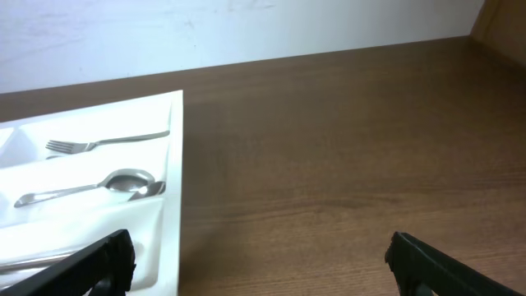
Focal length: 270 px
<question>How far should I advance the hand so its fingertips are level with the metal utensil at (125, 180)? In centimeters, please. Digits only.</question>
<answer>23.7</answer>
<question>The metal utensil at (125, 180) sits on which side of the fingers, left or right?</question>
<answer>left</answer>
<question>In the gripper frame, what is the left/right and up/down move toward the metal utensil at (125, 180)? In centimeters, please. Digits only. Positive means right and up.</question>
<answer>[-18.6, -12.0]</answer>
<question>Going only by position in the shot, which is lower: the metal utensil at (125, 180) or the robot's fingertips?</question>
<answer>the robot's fingertips</answer>
